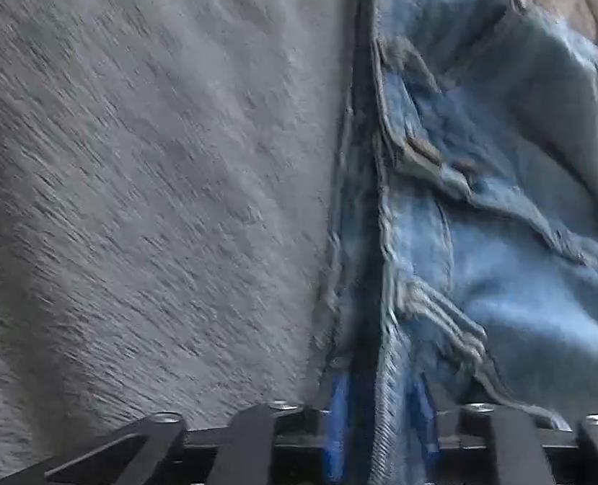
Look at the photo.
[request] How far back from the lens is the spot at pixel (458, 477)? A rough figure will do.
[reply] 9 centimetres
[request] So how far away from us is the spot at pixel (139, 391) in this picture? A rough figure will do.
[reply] 14 centimetres
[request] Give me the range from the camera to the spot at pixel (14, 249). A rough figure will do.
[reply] 13 centimetres
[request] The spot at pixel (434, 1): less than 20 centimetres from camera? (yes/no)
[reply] no
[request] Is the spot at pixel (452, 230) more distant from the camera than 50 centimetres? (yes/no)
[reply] no
